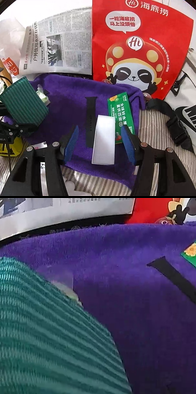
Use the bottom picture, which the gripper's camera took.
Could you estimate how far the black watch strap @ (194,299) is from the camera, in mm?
198 millimetres

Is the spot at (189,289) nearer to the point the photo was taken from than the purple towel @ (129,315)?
no

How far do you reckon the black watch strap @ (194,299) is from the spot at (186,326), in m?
0.041 metres

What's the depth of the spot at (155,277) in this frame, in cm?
21.2 centimetres

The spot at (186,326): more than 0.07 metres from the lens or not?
yes

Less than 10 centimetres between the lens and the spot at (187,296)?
no

